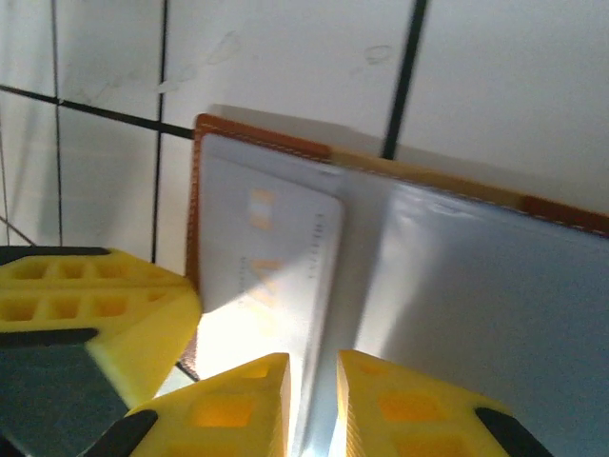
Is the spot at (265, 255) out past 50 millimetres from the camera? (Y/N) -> Y
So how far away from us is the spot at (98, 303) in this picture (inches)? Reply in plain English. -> Relative to the camera, the spot at (98, 303) sits at a depth of 4.6 inches.
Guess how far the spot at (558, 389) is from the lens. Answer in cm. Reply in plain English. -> The distance from the camera to the spot at (558, 389) is 7.3 centimetres.
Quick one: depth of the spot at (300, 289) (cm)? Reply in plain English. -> The spot at (300, 289) appears at a camera distance of 10.9 centimetres.
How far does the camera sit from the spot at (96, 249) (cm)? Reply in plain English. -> The estimated depth of the spot at (96, 249) from the camera is 14.0 centimetres.
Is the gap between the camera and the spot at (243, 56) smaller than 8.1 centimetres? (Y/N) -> N
